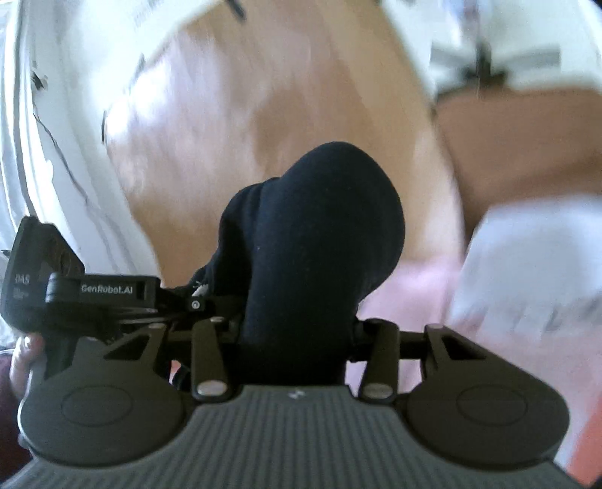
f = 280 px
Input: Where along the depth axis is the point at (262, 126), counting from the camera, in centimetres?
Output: 41.8 cm
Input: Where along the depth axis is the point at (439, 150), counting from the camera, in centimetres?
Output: 29.4 cm
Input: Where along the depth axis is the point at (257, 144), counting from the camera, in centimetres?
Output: 43.8 cm
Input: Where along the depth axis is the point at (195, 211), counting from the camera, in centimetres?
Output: 54.8 cm
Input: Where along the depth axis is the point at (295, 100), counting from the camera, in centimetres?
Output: 36.9 cm
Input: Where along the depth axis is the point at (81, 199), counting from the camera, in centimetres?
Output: 61.6 cm
